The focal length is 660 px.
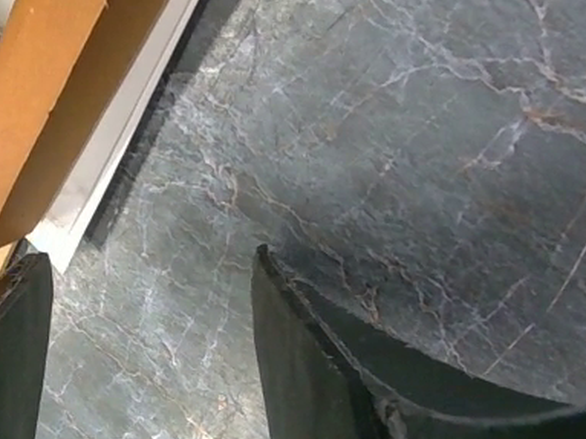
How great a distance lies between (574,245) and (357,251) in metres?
0.04

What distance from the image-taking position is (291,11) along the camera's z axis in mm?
133

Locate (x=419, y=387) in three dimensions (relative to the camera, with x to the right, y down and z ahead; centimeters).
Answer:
(1.4, 1.9, 8.0)

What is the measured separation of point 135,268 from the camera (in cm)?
17.2

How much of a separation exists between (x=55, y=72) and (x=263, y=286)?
0.06 m

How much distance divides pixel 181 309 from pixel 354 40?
0.08 metres

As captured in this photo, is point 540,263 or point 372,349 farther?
point 540,263

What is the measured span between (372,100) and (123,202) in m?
0.07

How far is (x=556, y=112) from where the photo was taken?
0.396 feet

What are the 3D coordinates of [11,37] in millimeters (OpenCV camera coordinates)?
(-57, -37, 126)

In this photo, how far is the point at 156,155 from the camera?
6.21 inches

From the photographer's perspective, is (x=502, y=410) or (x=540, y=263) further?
(x=540, y=263)

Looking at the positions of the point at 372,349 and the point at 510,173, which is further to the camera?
the point at 510,173

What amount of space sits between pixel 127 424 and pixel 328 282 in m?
0.09

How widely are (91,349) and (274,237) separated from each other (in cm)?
7.6

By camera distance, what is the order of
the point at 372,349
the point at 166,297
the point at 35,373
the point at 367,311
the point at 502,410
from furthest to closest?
1. the point at 166,297
2. the point at 367,311
3. the point at 35,373
4. the point at 372,349
5. the point at 502,410

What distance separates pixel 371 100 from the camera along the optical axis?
0.13 m

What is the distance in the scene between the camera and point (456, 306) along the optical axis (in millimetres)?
140

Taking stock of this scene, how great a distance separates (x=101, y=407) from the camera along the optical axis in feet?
0.65

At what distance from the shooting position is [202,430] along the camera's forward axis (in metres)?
0.18

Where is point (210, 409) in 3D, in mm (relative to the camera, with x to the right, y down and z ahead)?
(-22, 50, 177)

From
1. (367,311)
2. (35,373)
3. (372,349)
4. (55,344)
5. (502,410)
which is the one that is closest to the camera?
(502,410)

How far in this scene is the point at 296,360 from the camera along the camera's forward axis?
102mm
